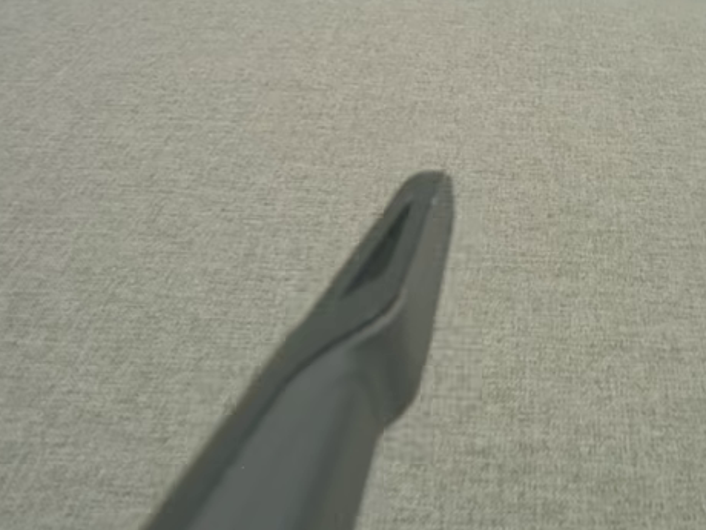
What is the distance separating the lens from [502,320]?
21.7cm

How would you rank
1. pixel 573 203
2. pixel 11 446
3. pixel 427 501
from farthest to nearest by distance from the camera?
1. pixel 573 203
2. pixel 11 446
3. pixel 427 501

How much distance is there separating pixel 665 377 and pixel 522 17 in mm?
219

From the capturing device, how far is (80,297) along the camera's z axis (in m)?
0.245

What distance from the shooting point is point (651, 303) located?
0.213 metres

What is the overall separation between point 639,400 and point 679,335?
2.5cm

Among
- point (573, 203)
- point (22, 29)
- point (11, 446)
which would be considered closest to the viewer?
point (11, 446)

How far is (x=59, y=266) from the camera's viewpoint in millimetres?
255

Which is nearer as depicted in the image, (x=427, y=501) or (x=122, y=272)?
(x=427, y=501)

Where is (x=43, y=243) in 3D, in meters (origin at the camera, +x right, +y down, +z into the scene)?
(-0.090, -0.008, 0.263)

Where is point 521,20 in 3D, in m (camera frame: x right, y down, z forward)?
(0.079, -0.119, 0.349)

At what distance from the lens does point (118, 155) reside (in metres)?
0.293

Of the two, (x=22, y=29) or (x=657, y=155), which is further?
(x=22, y=29)

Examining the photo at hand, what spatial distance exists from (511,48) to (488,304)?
6.08 inches

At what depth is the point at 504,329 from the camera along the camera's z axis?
8.46 inches

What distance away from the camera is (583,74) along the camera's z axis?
30.3 centimetres

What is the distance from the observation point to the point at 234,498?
0.073 m

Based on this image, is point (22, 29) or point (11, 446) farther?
point (22, 29)

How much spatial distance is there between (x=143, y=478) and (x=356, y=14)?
239 mm

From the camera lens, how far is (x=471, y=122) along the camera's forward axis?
0.931 ft

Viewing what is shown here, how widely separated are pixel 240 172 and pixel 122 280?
53 mm

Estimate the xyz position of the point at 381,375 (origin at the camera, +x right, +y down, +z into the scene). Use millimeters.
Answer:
(4, 12, 86)
